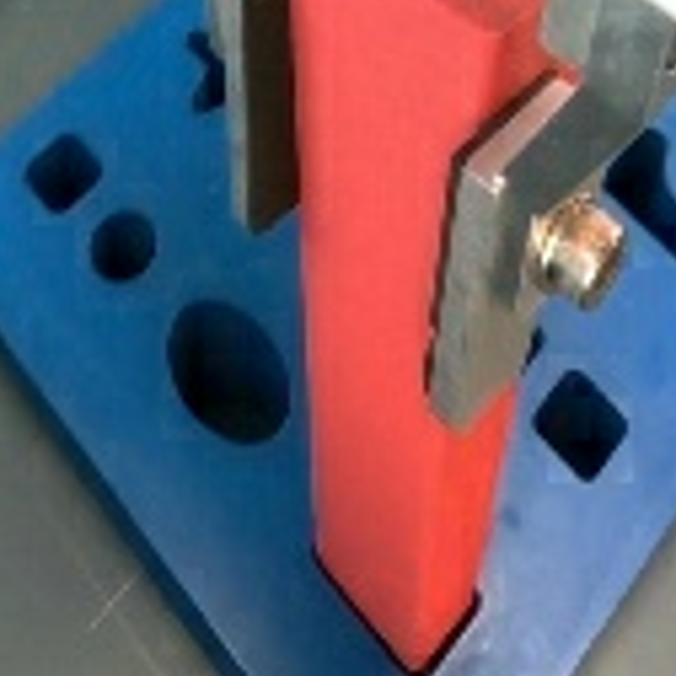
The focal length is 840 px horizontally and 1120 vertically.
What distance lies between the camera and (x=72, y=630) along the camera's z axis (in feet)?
0.906

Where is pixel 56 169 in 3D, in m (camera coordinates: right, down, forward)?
(-0.101, -0.045, 0.303)

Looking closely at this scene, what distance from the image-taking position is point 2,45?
385 mm

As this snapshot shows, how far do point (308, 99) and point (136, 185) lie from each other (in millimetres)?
159

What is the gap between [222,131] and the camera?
0.984 feet

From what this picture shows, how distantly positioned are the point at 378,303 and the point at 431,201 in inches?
1.06

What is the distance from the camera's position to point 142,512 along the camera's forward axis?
24.1cm

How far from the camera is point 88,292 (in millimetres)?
271

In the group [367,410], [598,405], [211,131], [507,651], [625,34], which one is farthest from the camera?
[211,131]

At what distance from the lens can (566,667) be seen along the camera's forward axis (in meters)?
0.225

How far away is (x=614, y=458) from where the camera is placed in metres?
0.252

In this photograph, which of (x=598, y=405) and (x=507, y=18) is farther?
(x=598, y=405)

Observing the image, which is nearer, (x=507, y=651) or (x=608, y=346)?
(x=507, y=651)

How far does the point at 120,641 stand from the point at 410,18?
20.7cm

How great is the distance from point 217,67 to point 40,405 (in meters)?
0.120

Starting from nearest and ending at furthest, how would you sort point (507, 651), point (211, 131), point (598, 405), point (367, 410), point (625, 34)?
point (625, 34)
point (367, 410)
point (507, 651)
point (598, 405)
point (211, 131)

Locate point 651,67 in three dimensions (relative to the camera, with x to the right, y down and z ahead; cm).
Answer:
(3.5, -2.2, 9.6)

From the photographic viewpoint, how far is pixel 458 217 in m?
0.119

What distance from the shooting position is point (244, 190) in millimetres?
156

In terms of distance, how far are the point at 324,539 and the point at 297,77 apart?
10.7 cm

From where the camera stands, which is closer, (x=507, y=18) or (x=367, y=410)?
(x=507, y=18)

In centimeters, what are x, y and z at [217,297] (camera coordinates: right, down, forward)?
(-3.9, -0.9, 27.2)

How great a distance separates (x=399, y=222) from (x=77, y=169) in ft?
0.649
